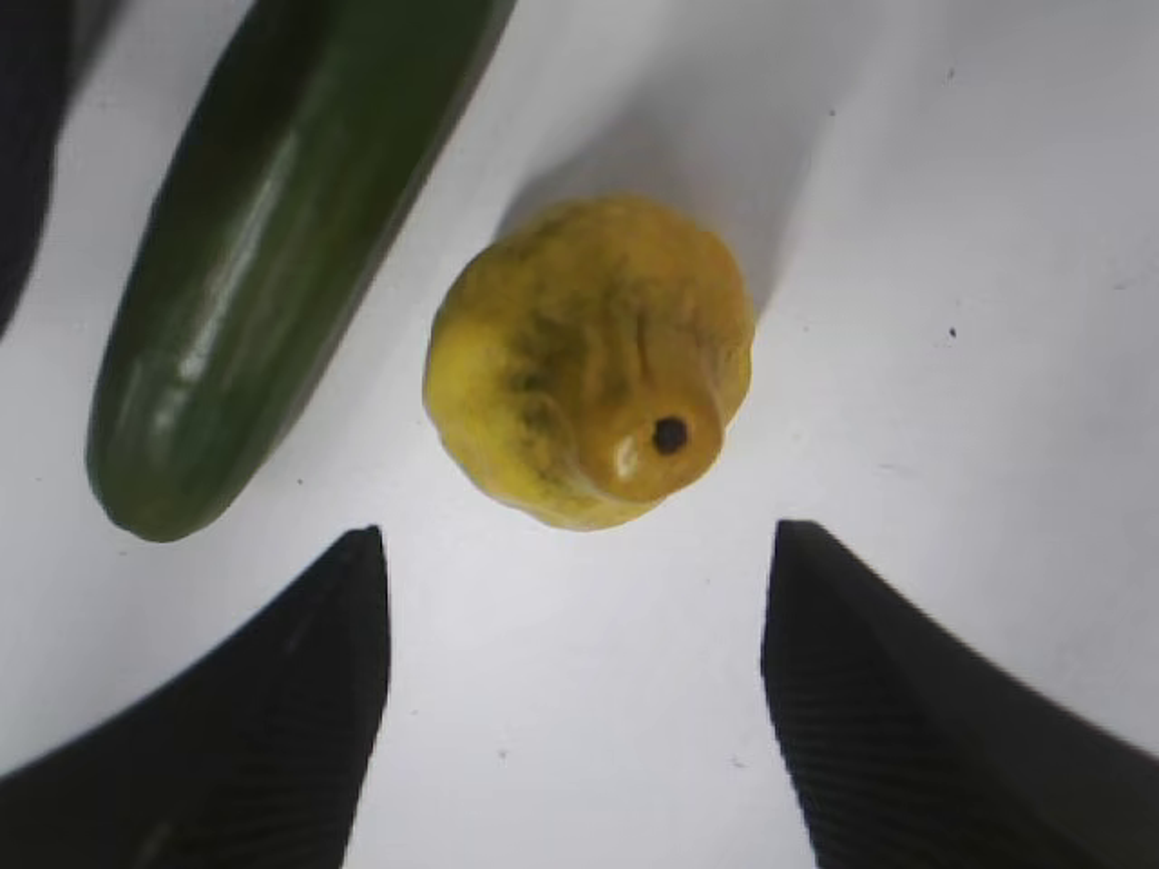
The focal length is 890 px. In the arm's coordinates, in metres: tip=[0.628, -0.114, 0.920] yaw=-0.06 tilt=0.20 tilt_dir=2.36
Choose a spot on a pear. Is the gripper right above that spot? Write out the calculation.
Pear: pixel (589, 362)
Spot straight below the gripper: (601, 492)
Error right in the image ≈ -0.003 m
Error up in the image ≈ 0.020 m
Image right, in the arm's axes = (cos(yaw), sin(yaw)) = (cos(-0.06), sin(-0.06)) = (0.998, -0.060)
Image up, in the arm's axes = (-sin(yaw), cos(yaw)) = (0.060, 0.998)
Move = error right × image right + error up × image up = -0.003 × (0.998, -0.060) + 0.020 × (0.060, 0.998) = (-0.002, 0.020) m
New position = tip + move = (0.628, -0.114) + (-0.002, 0.020) = (0.626, -0.094) m
Distance to move = √((-0.002)² + 0.020²) = 0.02010 m
Lined up (within 0.02 m)? 0.02010 ≥ 0.02, so no
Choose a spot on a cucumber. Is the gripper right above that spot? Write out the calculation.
Cucumber: pixel (272, 254)
Spot straight below the gripper: (601, 492)
Error right in the image ≈ -0.078 m
Error up in the image ≈ 0.033 m
Image right, in the arm's axes = (cos(yaw), sin(yaw)) = (cos(-0.06), sin(-0.06)) = (0.998, -0.060)
Image up, in the arm's axes = (-sin(yaw), cos(yaw)) = (0.060, 0.998)
Move = error right × image right + error up × image up = -0.078 × (0.998, -0.060) + 0.033 × (0.060, 0.998) = (-0.076, 0.038) m
New position = tip + move = (0.628, -0.114) + (-0.076, 0.038) = (0.552, -0.076) m
Distance to move = √((-0.076)² + 0.038²) = 0.085 m
Lined up (within 0.02 m)? 0.085 ≥ 0.02, so no
